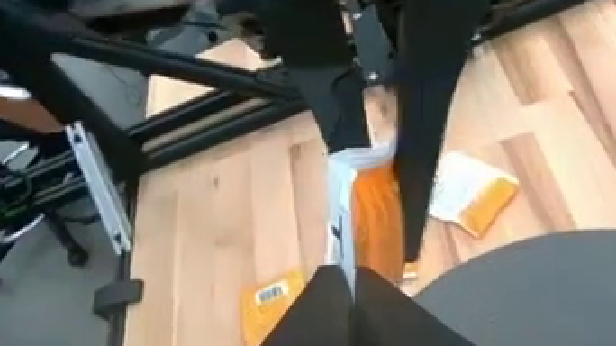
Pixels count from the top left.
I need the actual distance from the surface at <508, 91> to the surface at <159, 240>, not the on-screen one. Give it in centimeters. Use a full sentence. As the crow flies, the surface at <508, 91> to the surface at <159, 240> is 39.0 centimeters.
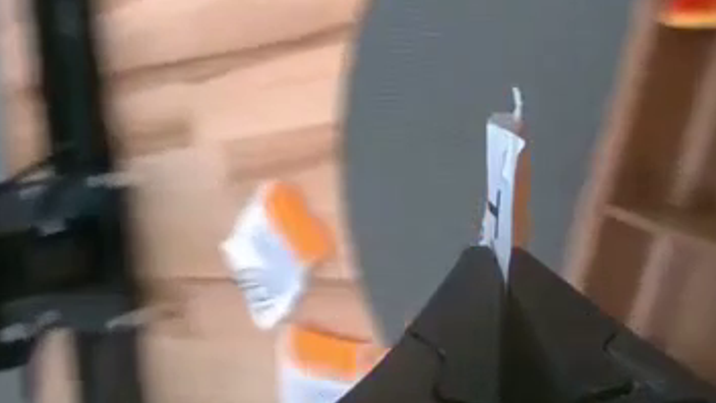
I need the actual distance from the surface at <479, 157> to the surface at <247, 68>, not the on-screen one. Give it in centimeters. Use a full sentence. As the crow flies, the surface at <479, 157> to the surface at <247, 68> is 18.0 centimeters.
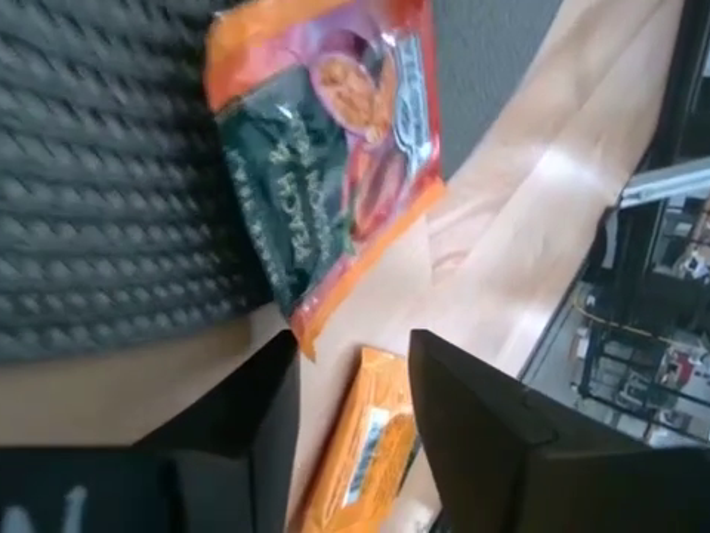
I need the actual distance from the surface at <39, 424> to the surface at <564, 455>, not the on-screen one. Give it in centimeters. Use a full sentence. As the crow flies, the surface at <39, 424> to the surface at <564, 455> is 7.4 centimeters.
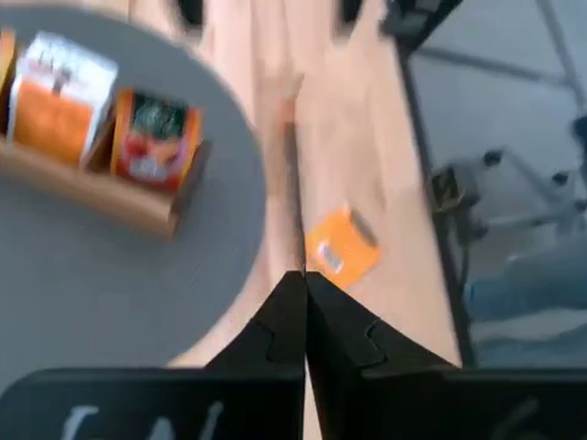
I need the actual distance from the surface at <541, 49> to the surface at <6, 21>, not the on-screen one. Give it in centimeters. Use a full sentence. As the crow flies, the surface at <541, 49> to the surface at <6, 21> is 257.5 centimeters.
